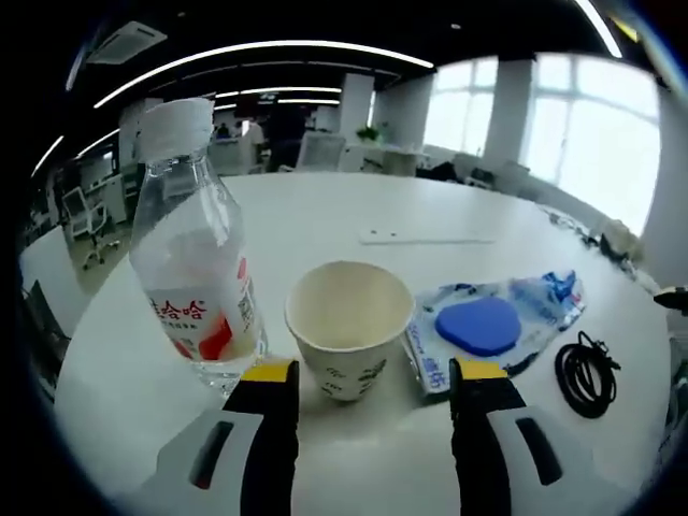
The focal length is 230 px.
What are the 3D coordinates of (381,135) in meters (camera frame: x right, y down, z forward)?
(0.224, -2.043, 3.201)

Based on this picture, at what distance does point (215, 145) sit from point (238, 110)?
2.557 feet

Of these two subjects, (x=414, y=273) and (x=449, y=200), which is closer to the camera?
(x=414, y=273)

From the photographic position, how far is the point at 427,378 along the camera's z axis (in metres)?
0.149

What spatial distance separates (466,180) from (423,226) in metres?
2.228

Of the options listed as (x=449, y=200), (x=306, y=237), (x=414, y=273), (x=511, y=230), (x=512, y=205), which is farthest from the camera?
(x=512, y=205)

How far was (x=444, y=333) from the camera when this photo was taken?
0.646ft

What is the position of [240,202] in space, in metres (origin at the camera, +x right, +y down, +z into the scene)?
(-0.301, -0.149, 0.468)

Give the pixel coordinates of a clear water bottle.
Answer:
[194, 258]

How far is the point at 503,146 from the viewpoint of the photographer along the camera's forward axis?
2.268 meters

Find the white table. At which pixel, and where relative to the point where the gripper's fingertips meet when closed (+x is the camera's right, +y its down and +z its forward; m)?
[355, 220], offset (-0.019, -0.134, 0.301)

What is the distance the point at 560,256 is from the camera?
0.444m

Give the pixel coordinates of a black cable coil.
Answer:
[586, 371]

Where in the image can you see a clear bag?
(484, 323)

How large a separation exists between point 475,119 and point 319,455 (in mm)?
3842

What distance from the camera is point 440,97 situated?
325.7 centimetres

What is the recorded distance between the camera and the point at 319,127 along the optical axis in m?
4.868

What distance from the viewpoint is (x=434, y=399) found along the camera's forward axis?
14.9 centimetres

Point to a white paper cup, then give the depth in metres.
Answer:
[346, 328], 0.152 metres

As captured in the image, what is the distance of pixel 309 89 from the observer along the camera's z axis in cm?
430.1

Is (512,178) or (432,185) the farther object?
(512,178)

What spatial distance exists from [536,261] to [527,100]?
2872 mm
